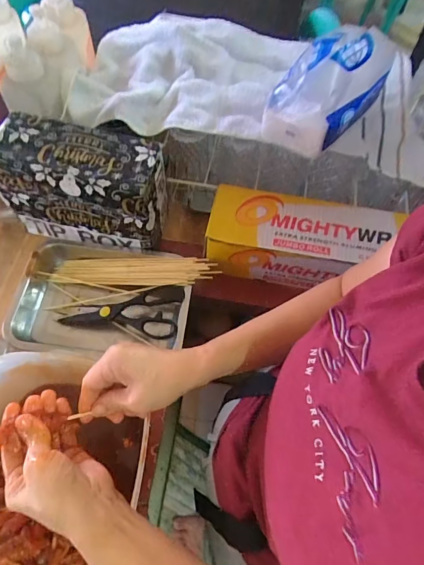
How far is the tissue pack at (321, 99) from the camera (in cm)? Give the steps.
Edge pixels: (377, 29), (282, 147)
Real size across the line of sight ≈ 21.8 cm
Size in the image = √((377 − 282)² + (147 − 29)²) = 151 px
Focal length ≈ 390 px
Distance = focal length × real size / size in the image = 390 × 21.8 / 151 = 56.3 cm
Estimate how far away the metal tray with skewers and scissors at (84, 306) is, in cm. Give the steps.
Edge pixels: (15, 297), (187, 313)
Real size across the line of sight ≈ 27.5 cm
Size in the image = √((187 − 15)² + (313 − 297)²) = 173 px
Distance = focal length × real size / size in the image = 390 × 27.5 / 173 = 62.0 cm
